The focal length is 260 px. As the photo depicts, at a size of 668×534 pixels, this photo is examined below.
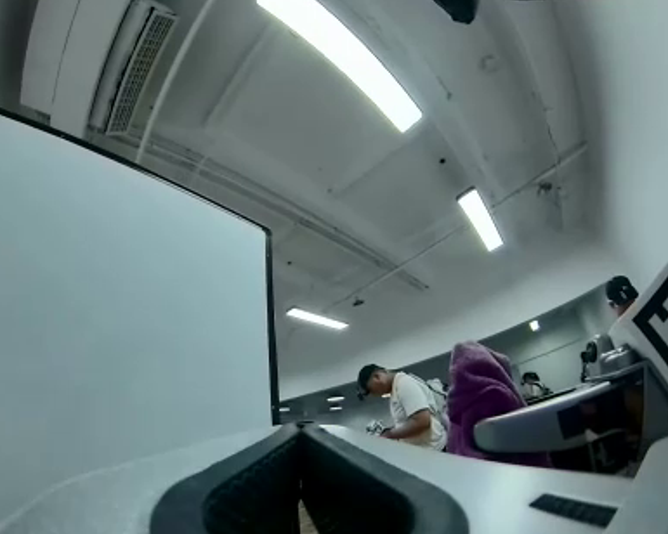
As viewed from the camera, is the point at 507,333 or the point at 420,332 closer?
the point at 507,333

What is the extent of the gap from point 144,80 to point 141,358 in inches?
70.03

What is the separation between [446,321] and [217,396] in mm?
4484

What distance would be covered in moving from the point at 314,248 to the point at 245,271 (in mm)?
3139

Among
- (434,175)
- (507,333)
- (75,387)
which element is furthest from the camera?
(507,333)

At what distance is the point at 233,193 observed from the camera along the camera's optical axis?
2497 mm

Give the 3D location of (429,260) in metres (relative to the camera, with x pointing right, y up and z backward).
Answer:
(1.549, 0.111, -4.202)

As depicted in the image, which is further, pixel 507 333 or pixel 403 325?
pixel 403 325

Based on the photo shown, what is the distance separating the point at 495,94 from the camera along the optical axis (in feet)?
6.574

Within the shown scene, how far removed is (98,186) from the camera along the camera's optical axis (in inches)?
15.01

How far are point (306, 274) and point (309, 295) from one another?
2.251 feet

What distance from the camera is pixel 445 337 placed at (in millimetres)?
4221

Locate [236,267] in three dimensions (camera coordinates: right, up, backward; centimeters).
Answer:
(-22.1, 0.0, -56.8)

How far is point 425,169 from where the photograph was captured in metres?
2.737

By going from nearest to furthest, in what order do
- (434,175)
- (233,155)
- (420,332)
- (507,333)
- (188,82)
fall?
(188,82), (233,155), (434,175), (507,333), (420,332)

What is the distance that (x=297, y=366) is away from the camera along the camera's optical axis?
5.843 meters

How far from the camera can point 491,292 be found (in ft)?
12.920

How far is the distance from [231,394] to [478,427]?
393mm

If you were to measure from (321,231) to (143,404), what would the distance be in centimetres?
298.3

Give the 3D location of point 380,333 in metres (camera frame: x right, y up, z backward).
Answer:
(0.926, -1.284, -4.971)

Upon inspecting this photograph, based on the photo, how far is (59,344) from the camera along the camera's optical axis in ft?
0.767

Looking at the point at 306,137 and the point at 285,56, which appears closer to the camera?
the point at 285,56

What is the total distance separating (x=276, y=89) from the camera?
1.866 metres
